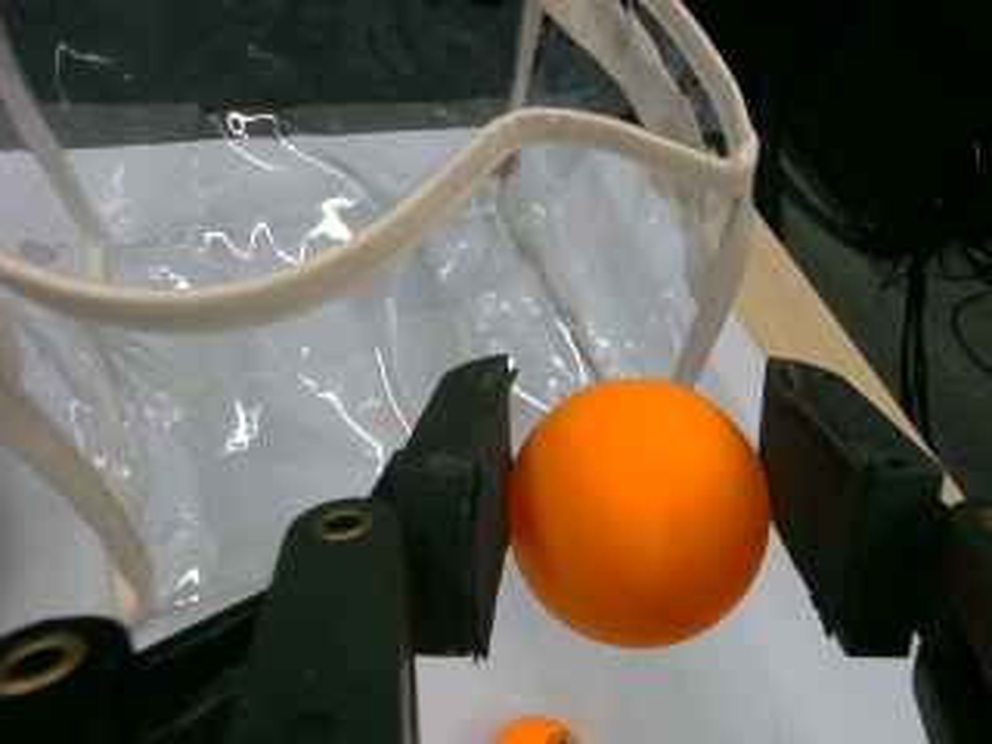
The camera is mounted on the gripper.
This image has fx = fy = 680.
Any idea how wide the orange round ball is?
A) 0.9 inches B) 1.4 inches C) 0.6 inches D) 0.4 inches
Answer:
B) 1.4 inches
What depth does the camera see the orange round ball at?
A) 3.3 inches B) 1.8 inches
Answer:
A) 3.3 inches
